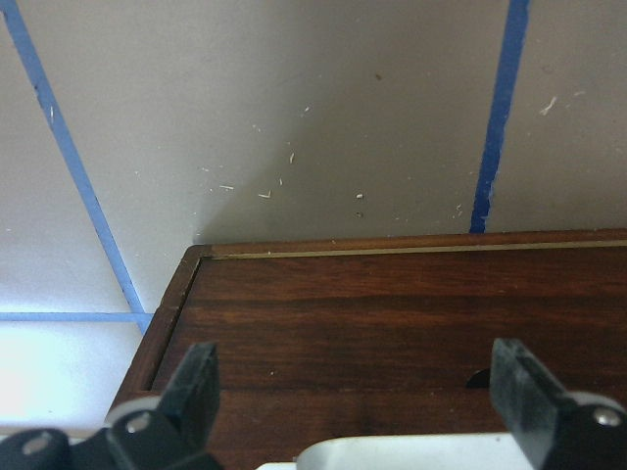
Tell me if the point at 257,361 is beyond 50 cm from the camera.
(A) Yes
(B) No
B
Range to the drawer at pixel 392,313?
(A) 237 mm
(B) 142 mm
A
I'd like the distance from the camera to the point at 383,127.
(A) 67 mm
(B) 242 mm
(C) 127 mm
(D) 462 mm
B
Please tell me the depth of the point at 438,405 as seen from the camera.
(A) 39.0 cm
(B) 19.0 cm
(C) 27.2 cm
B
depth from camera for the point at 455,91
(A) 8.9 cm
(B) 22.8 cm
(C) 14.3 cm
B
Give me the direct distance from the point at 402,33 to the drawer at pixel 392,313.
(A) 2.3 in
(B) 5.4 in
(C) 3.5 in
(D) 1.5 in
B
